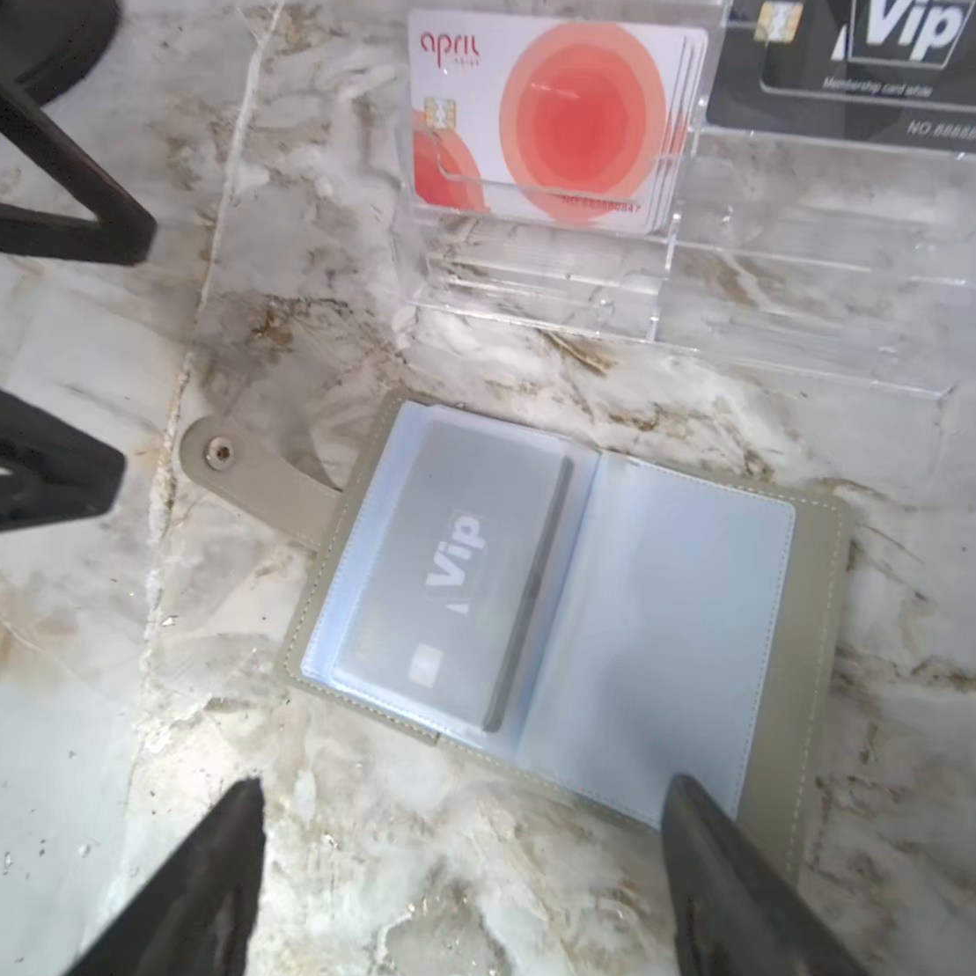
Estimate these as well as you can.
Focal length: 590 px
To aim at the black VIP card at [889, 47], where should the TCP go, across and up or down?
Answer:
116 millimeters right and 113 millimeters up should do it.
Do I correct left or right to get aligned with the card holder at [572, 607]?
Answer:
Easy: right.
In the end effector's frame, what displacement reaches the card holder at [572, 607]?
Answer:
Using the gripper's own axes, the move from the fingertips to the card holder at [572, 607] is 33 millimeters right, 28 millimeters down and 85 millimeters forward.
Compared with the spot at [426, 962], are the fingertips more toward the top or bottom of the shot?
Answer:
The fingertips are closer to the top edge than the spot at [426, 962].
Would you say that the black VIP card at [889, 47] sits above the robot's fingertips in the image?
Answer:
Yes.
